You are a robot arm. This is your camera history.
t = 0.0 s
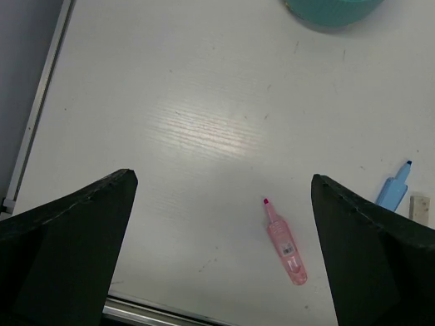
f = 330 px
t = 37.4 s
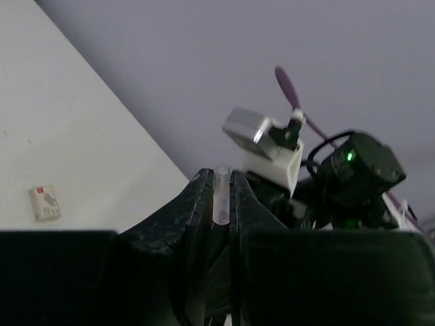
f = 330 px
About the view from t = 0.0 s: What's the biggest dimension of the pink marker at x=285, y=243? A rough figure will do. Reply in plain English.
The true length of the pink marker at x=285, y=243, not its pixel size, is 12 cm.
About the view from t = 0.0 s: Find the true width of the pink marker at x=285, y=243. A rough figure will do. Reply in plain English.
A gripper closing on the pink marker at x=285, y=243 needs an opening of about 3 cm.
